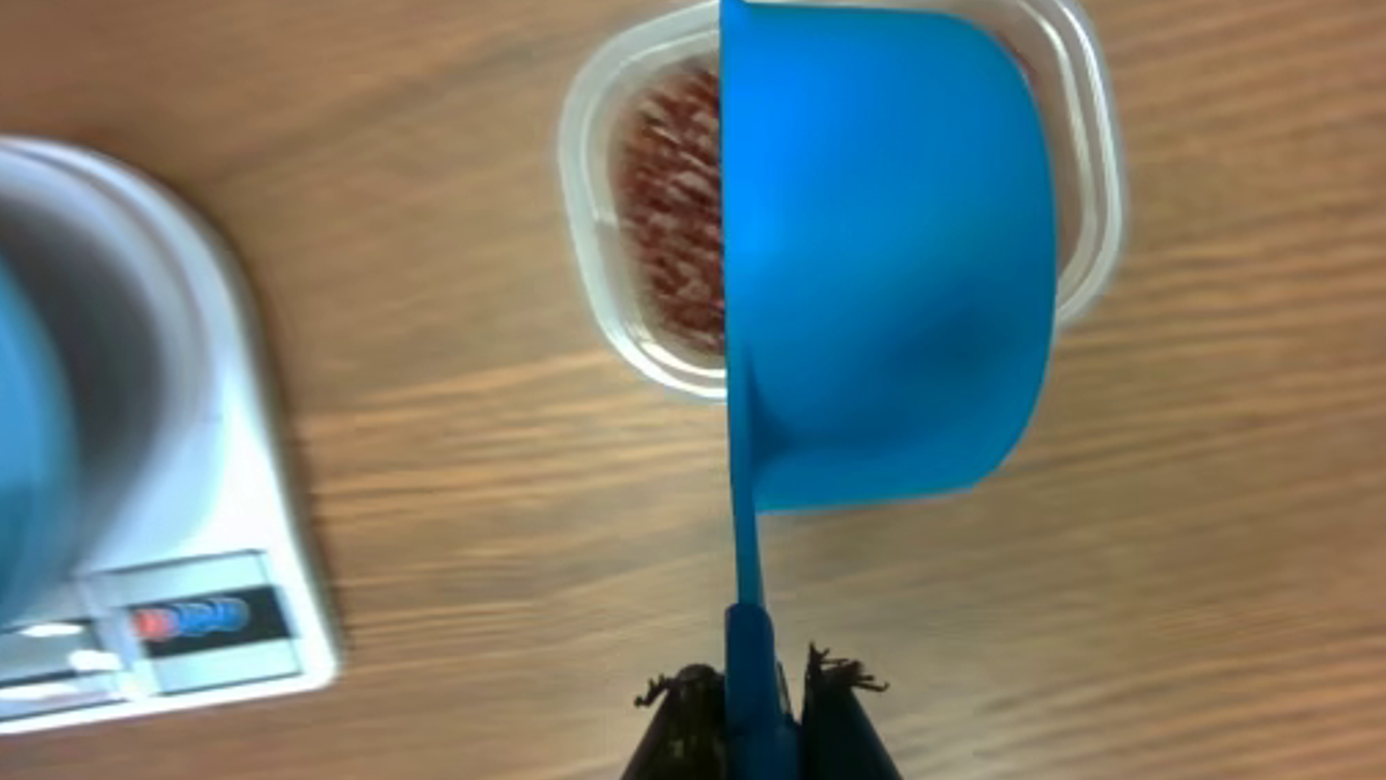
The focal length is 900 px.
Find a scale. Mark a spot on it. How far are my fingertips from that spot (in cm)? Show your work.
Where the fingertips would meet: pixel (787, 718), depth ≈ 9.5 cm
Scale: pixel (180, 624), depth ≈ 34.2 cm
Forward = object depth - fingertip depth = 34.2 - 9.5 = 24.7 cm
Right of the fingertips ≈ -23.5 cm
Down from the fingertips ≈ 5.6 cm
Straight-line distance = √(forward² + right² + down²) = √(24.7² + (-23.5)² + 5.6²) = 34.5 cm
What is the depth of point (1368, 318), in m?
0.327
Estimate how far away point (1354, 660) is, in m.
0.346
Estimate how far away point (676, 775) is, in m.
0.068
